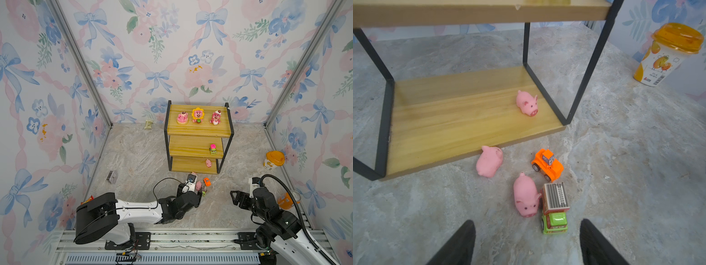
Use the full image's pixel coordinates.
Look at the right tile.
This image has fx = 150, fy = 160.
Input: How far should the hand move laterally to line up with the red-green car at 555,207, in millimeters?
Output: Roughly 33 mm right for the red-green car at 555,207.
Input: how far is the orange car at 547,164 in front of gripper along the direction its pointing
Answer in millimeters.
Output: Estimated 120 mm.
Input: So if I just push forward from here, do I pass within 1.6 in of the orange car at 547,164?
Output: no
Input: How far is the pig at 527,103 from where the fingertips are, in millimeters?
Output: About 205 mm from the pig at 527,103.
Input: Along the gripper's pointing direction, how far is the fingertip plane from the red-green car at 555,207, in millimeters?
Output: 62 mm or so.
